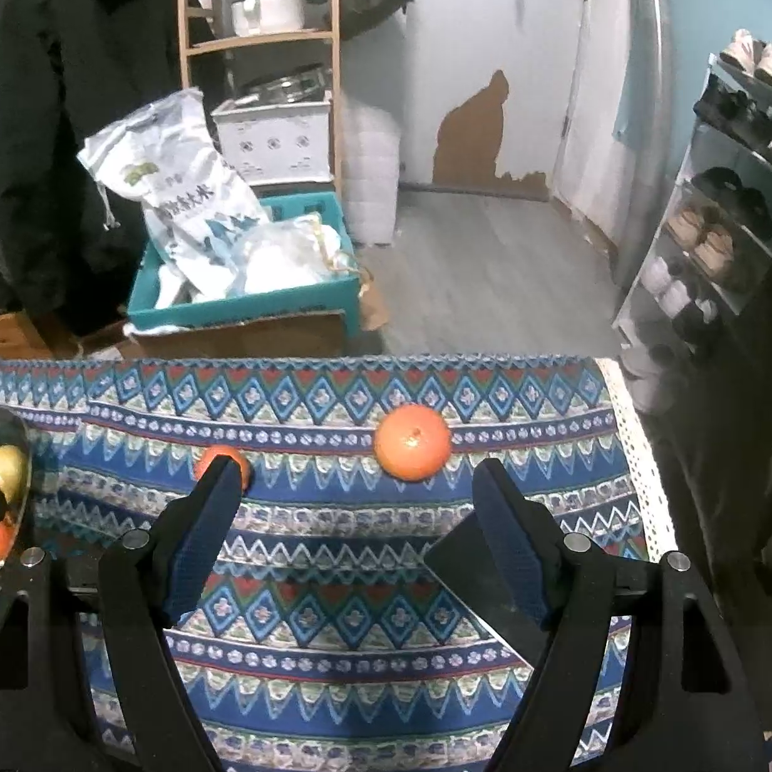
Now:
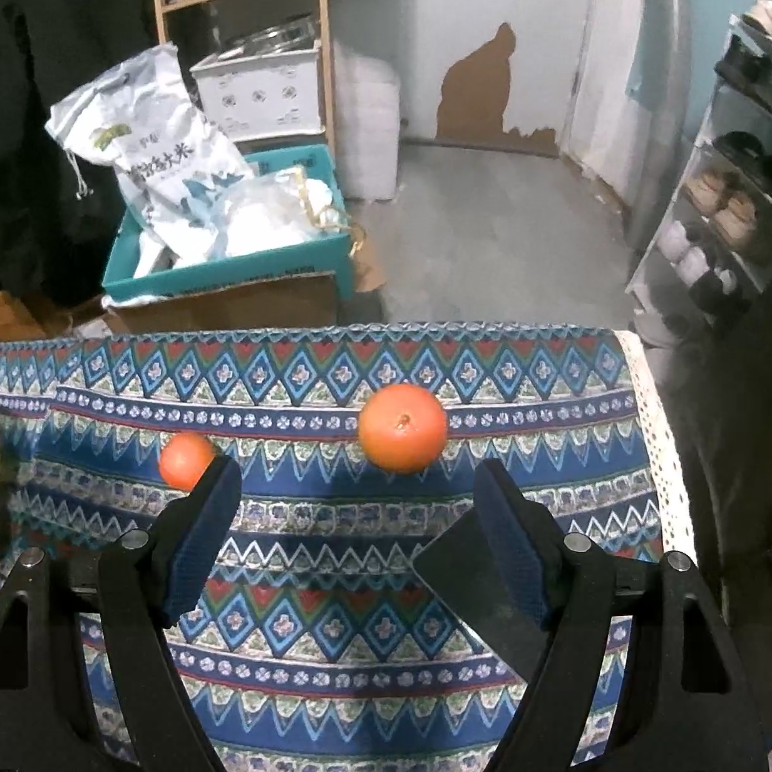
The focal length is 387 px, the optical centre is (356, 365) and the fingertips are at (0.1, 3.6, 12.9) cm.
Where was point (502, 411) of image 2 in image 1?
[497, 429]
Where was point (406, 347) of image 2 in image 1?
[413, 374]
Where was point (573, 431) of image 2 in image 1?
[559, 445]
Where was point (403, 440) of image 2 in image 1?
[414, 452]
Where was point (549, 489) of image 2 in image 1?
[540, 495]
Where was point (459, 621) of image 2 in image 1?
[467, 609]
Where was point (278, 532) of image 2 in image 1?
[303, 534]
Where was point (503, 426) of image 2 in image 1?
[498, 441]
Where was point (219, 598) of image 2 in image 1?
[246, 595]
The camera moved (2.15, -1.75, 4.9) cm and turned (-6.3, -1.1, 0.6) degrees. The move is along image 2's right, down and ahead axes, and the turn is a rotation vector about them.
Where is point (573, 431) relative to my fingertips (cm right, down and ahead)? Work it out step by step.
Match in image 1: (559, 445)
Lens distortion: too large to triangulate
Depth ≈ 30.1 cm
Right of the camera ≈ 19.3 cm
Down from the camera ≈ 5.9 cm
Offset = (right, down, depth) - fingertips = (19.3, 5.9, 30.1) - (0.1, 3.6, 12.9) = (19.2, 2.3, 17.2) cm
Would the fingertips close on that exact spot? no
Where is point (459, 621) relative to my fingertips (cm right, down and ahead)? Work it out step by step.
Match in image 1: (467, 609)
Lens distortion: large, but it mostly cancels out here
Without the rotation = (467, 609) rotated by (6.3, 1.1, -0.6) degrees = (470, 553)
Shift in y = 553 - 621 = -68 px
Pixels from centre = 553 - 365 = 188 px
Depth = (focal length × move down - pixels from centre × move ahead) / shift = (387 × (-1.75) - 188 × 4.9) / (-68) = (-677.25 - 921.2) / (-68) = -1598.45 / (-68) = 23.5 cm
Right of the camera ≈ 7.7 cm
Down from the camera ≈ 19.1 cm
Offset = (right, down, depth) - fingertips = (7.7, 19.1, 23.5) - (0.1, 3.6, 12.9) = (7.6, 15.5, 10.6) cm
Would the fingertips close on that exact spot? no
